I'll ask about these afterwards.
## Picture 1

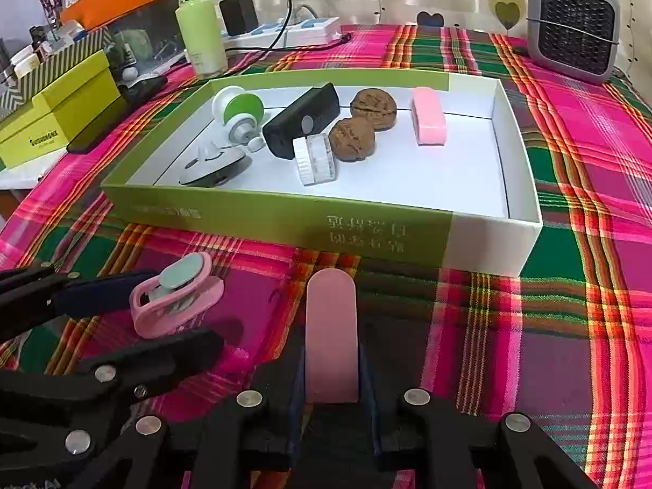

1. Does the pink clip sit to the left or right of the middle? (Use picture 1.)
left
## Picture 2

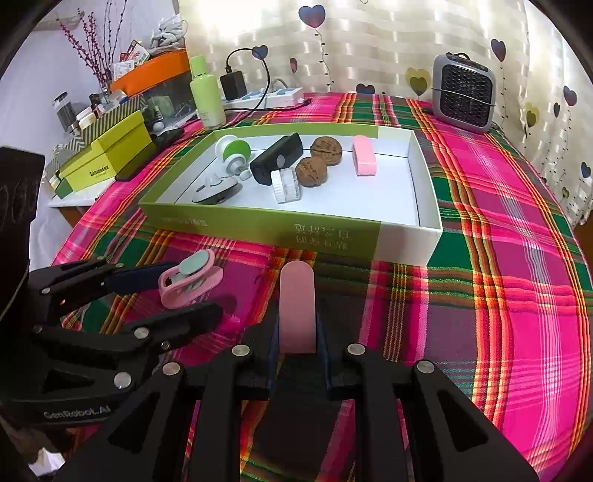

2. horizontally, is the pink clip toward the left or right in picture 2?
left
